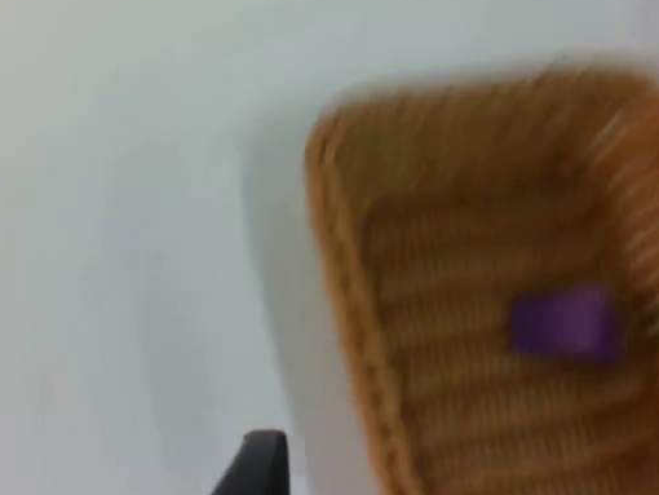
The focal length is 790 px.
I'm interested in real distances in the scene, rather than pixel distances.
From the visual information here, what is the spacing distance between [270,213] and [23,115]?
14.6 cm

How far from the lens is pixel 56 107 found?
0.443 m

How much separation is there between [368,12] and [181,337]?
0.237 metres

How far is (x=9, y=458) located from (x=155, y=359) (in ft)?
0.267

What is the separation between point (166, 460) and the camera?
38.7cm

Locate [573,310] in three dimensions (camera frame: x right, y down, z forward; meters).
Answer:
(0.125, 0.033, 0.413)

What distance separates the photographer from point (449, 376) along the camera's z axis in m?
0.420

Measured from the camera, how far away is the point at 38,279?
408mm

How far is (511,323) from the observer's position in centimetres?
43.1

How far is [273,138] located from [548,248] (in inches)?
6.70

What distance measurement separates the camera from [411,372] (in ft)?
1.369

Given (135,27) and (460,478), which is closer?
(460,478)

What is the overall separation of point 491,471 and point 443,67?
0.243 metres

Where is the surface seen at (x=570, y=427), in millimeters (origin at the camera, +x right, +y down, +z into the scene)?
(127, 95, 421)

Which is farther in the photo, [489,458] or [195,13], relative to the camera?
[195,13]

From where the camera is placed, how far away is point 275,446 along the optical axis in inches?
5.58

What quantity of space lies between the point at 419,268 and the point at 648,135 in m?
0.139

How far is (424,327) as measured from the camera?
16.83 inches

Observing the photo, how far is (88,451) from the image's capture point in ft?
1.255

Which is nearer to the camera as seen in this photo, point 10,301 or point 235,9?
point 10,301

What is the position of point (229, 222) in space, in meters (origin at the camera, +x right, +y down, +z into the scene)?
(-0.056, -0.014, 0.438)
